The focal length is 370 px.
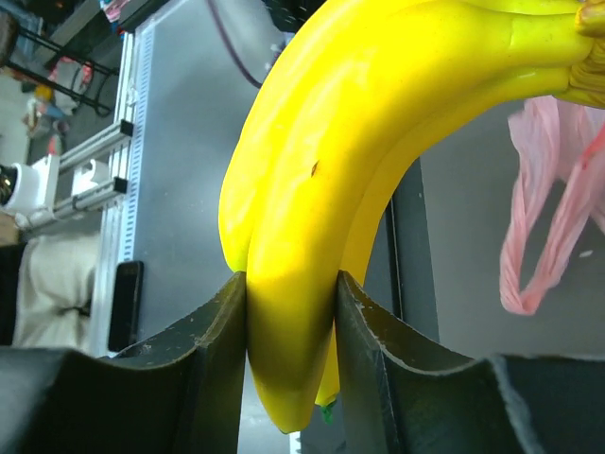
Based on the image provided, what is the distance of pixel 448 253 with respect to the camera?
0.349 metres

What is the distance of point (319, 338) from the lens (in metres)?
0.132

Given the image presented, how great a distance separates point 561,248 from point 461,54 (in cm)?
23.7

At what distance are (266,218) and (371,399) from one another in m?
0.069

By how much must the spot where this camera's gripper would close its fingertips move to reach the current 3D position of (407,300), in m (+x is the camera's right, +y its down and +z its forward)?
(0.108, 0.049, 0.217)

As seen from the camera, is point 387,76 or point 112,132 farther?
point 112,132

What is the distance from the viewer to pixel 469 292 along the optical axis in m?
0.332

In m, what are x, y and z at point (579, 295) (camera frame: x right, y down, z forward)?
(0.215, 0.051, 0.284)

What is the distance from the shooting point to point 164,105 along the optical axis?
0.693 meters

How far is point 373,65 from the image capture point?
0.112 m

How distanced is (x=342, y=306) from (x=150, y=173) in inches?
25.08

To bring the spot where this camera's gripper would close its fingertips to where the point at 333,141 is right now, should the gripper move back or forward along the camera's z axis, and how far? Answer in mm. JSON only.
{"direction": "back", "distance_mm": 33}

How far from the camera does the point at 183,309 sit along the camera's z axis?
537 millimetres

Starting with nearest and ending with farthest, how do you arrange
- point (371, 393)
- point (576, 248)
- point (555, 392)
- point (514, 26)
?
1. point (555, 392)
2. point (371, 393)
3. point (514, 26)
4. point (576, 248)

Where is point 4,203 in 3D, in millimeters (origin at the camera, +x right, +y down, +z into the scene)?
(-608, -54, 746)

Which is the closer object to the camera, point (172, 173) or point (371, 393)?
point (371, 393)

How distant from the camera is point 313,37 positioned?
0.407 feet

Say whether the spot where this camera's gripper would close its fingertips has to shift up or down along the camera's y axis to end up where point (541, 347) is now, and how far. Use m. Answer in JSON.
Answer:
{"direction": "down", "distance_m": 0.073}

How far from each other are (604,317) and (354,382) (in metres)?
0.279

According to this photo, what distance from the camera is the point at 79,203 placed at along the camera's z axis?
718 mm

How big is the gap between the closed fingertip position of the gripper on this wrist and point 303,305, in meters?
0.025

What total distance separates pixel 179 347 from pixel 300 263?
53 mm

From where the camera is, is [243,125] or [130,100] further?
[130,100]

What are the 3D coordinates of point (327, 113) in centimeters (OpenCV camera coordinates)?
(0.8, -3.7, 11.6)

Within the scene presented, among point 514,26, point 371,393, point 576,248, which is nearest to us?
point 371,393

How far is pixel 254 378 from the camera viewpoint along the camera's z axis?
0.140 m

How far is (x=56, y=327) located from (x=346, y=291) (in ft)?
3.101
